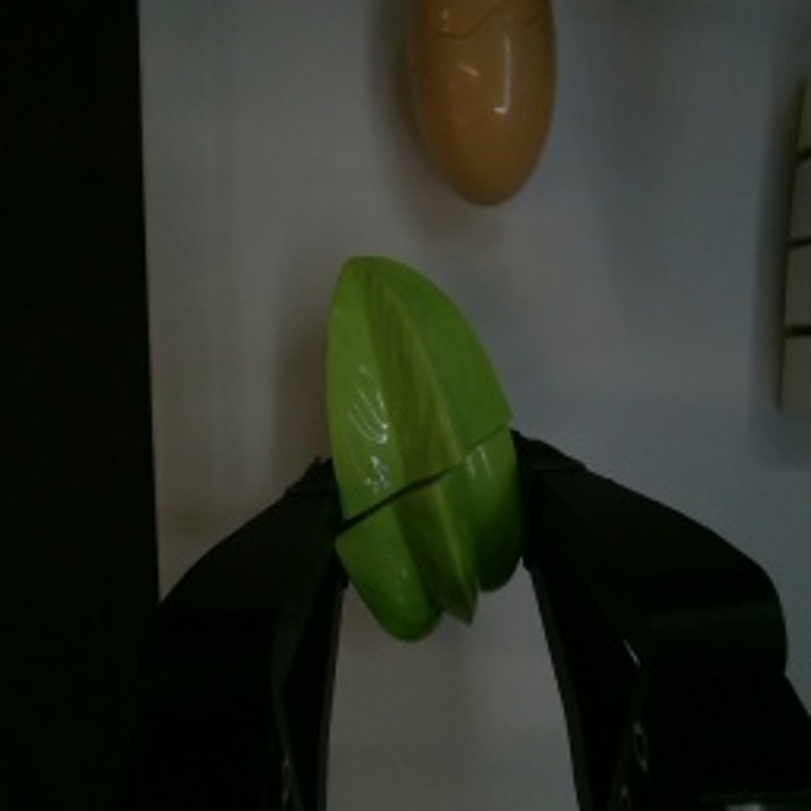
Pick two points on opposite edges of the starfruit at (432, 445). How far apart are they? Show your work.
True span ≈ 4.0 cm
Opposite edges: (333, 453), (510, 440)
Span in the image = sqrt((510 - 333)^2 + (453 - 440)^2) = 177 px
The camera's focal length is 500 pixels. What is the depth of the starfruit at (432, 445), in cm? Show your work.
Distance = focal length * true span / span in the image = 500 * 4.0 / 177 = 11.3 cm
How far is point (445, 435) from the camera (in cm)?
10.2
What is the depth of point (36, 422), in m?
0.164
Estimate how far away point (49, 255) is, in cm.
16.4
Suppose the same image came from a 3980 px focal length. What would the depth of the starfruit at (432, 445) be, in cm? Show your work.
Distance = focal length * true span / span in the image = 3980 * 4.0 / 177 = 89.9 cm
